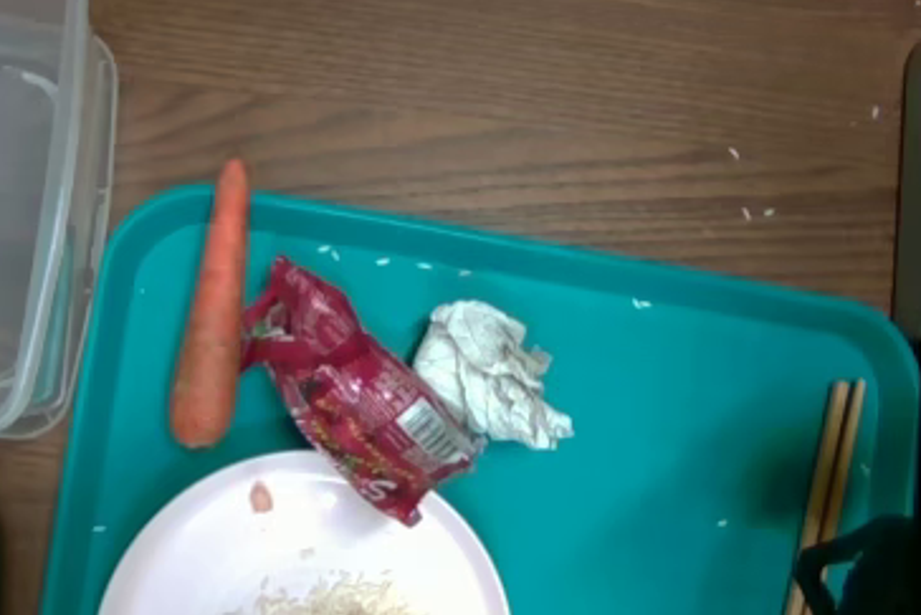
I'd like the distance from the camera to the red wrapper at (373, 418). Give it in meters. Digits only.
0.372
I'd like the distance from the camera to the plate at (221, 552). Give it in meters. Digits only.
0.375
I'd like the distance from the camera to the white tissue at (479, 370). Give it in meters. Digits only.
0.364
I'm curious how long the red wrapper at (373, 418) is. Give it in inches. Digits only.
4.5
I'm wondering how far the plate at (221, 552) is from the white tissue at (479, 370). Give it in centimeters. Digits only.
14.3
